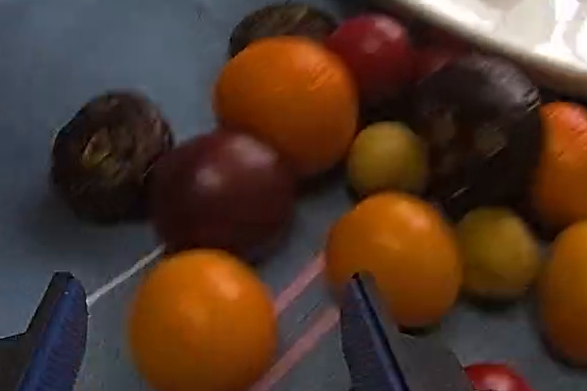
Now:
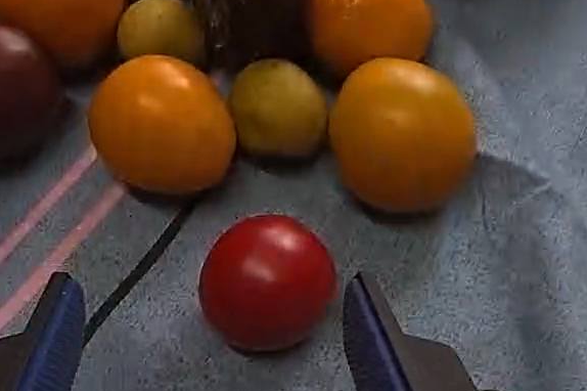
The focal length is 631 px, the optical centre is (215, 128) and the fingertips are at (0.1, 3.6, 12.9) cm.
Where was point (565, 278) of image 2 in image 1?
out of view
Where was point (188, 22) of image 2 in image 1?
[418, 154]
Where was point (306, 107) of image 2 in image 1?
[527, 262]
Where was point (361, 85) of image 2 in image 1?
[576, 247]
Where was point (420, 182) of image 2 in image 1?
out of view
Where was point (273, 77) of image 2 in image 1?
[501, 228]
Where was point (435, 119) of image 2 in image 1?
out of view
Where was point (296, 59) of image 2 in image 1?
[517, 211]
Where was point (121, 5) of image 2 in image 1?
[355, 128]
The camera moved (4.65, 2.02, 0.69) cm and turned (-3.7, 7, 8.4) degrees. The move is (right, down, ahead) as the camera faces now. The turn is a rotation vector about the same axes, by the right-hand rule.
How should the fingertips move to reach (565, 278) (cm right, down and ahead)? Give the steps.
Same point in image 1: out of view, so can't triangulate
Estimated depth ≈ 13.5 cm
Right of the camera ≈ 8.6 cm
Down from the camera ≈ 3.7 cm
From the fingertips = (right, down, depth) − fingertips = (8.6, 3.7, 13.5) − (0.1, 3.6, 12.9) = (8.5, 0.1, 0.6) cm
If I closed now, would that point be between the fingertips? no
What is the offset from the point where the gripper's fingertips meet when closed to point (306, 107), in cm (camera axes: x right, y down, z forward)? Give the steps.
Same point in image 1: (527, 262)
Lens distortion: too large to triangulate
Estimated depth ≈ 16.1 cm
Right of the camera = (x − centre x) × depth / focal length = (306 − 215) × 16.1 / 631 = 2.3 cm
Down from the camera = (y − centre y) × depth / focal length = (107 − 128) × 16.1 / 631 = -0.5 cm
From the fingertips = (right, down, depth) − fingertips = (2.3, -0.5, 16.1) − (0.1, 3.6, 12.9) = (2.2, -4.1, 3.2) cm
If I closed now, would that point be between the fingertips? no
